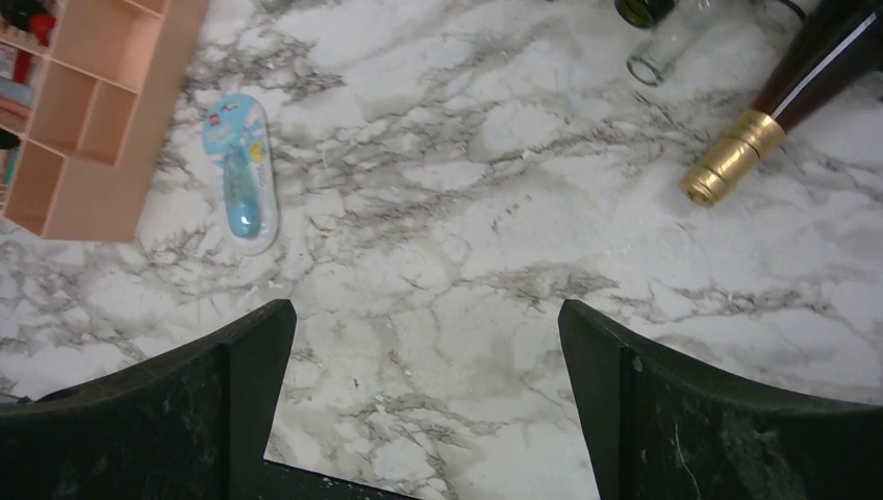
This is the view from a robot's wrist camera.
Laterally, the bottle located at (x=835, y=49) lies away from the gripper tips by 24.2 cm right.
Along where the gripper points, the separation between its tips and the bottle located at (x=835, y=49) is 18.5 cm.
